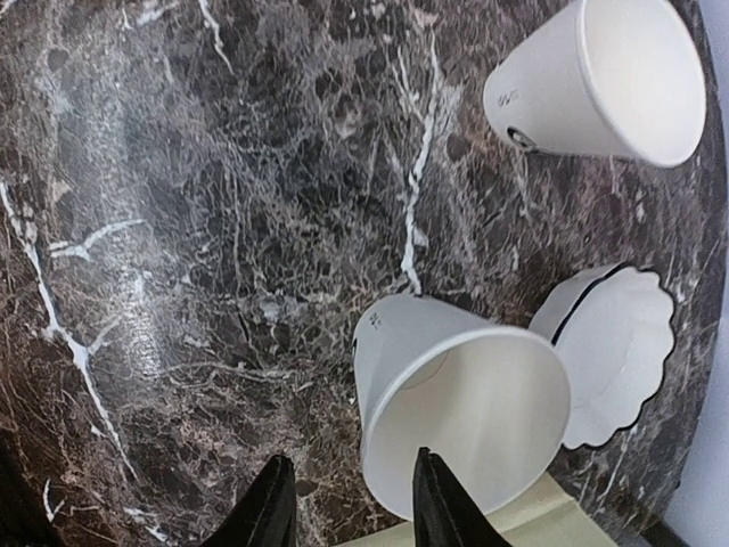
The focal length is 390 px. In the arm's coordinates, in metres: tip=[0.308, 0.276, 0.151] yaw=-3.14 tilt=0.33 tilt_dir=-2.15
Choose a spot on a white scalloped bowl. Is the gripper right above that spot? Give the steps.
White scalloped bowl: pixel (615, 353)
Going straight down, the gripper lands at: (312, 324)
Gap right in the picture: about 0.234 m
Gap up in the picture: about -0.041 m
Picture right, in the arm's axes = (cos(yaw), sin(yaw)) = (cos(-3.14), sin(-3.14)) = (-1.000, -0.002)
Picture up, in the arm's axes = (-sin(yaw), cos(yaw)) = (0.002, -1.000)
Move = gap right * picture right + gap up * picture up = 0.234 * (-1.000, -0.002) + (-0.041) * (0.002, -1.000) = (-0.234, 0.041) m
Goal = tip + move = (0.308, 0.276) + (-0.234, 0.041) = (0.074, 0.317) m
Distance to move = sqrt((-0.234)^2 + 0.041^2) = 0.238 m
Lined up (within 0.02 m)? 0.238 >= 0.02, so no
